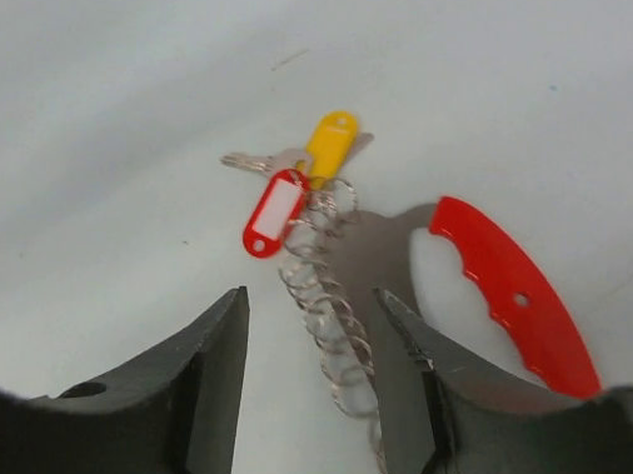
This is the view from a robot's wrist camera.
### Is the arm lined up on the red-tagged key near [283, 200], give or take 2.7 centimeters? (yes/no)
No

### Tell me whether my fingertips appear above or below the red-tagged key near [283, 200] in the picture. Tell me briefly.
The fingertips appear below the red-tagged key near [283, 200] in the picture.

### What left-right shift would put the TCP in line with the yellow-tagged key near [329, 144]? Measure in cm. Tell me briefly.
Roughly 1.0 centimeters to the right.

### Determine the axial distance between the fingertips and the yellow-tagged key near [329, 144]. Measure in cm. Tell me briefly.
12.0 centimeters in the pointing direction.

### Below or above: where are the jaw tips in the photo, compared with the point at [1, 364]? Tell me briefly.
In the photo, the jaw tips are above the point at [1, 364].

